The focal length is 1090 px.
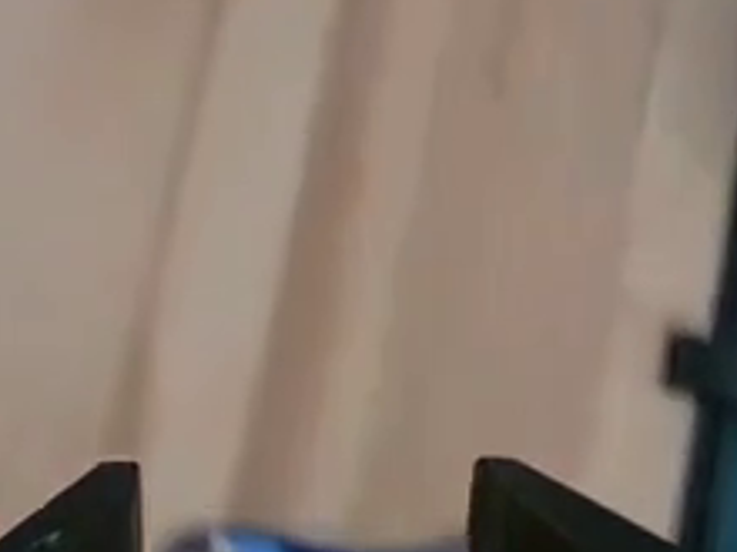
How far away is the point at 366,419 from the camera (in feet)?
1.348

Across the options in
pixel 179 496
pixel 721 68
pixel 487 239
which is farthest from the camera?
pixel 721 68

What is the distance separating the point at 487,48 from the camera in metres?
0.446

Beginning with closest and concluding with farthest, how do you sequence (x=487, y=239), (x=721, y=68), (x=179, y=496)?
(x=179, y=496), (x=487, y=239), (x=721, y=68)

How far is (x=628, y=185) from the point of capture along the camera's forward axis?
0.467 m

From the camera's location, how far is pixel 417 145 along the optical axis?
1.409ft

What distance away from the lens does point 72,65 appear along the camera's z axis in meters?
0.377

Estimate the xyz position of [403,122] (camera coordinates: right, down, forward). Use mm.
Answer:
(12, -59, 428)

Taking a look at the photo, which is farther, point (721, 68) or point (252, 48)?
point (721, 68)

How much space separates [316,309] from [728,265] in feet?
0.615

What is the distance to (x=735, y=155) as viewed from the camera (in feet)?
1.608

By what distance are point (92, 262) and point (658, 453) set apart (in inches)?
9.62

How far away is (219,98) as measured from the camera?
39.8 centimetres

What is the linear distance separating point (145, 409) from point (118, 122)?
103mm

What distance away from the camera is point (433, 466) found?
420 millimetres

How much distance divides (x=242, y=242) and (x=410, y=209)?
0.069 meters

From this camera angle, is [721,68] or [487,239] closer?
[487,239]

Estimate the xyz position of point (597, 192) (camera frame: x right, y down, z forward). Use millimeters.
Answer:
(91, -34, 460)

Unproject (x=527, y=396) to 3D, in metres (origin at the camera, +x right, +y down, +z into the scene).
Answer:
(0.061, 0.048, 0.439)

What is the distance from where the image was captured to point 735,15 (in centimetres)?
49.6

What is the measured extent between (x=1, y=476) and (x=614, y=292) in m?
0.254
